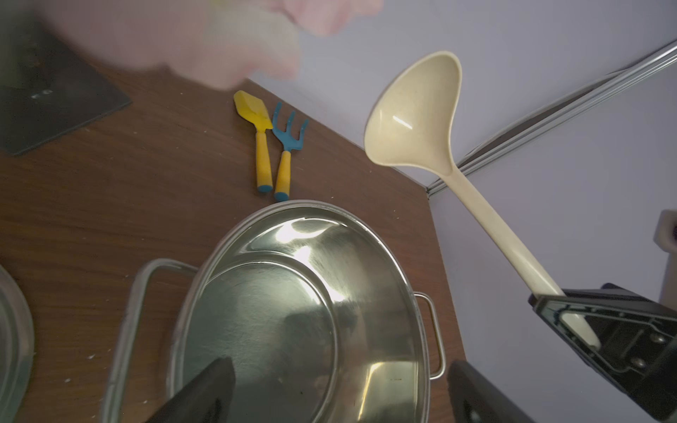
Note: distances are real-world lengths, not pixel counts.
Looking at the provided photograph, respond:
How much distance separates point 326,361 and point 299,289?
0.368 ft

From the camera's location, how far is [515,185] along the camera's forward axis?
0.70 metres

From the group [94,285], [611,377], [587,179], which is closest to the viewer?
[611,377]

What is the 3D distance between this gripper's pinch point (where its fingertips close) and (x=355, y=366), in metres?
0.31

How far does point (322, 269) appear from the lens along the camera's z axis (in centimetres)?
37.3

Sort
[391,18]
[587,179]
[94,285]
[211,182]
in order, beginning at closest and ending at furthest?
1. [94,285]
2. [211,182]
3. [391,18]
4. [587,179]

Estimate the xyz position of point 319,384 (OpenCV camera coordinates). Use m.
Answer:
(-0.027, 0.227, 0.352)

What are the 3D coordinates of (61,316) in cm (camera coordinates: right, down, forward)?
(-27.2, 8.6, 23.1)

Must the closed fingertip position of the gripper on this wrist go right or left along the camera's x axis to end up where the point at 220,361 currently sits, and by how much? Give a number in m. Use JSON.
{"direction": "left", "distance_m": 0.044}

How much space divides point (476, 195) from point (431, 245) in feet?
1.88

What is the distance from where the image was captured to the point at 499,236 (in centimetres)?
21.6

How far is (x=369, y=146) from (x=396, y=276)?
6.65 inches

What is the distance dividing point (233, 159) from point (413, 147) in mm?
325

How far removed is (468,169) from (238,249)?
0.83 m

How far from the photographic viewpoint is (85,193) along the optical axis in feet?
0.91

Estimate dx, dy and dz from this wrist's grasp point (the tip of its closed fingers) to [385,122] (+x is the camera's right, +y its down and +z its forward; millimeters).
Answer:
(44, -135, 123)

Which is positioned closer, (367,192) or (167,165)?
(167,165)

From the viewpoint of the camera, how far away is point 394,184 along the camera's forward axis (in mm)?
766

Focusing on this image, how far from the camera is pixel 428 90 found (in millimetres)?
207

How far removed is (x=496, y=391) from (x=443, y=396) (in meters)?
0.56

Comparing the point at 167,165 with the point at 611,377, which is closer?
the point at 611,377

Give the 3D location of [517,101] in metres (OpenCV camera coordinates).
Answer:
(0.473, -0.296, 0.624)

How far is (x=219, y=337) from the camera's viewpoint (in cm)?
29.8

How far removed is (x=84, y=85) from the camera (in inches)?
12.37

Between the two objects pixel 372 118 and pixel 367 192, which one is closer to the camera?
pixel 372 118

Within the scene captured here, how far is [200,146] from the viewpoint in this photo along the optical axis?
0.39 m

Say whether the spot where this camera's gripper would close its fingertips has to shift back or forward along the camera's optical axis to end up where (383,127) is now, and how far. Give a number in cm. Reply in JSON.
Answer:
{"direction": "forward", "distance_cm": 12.4}
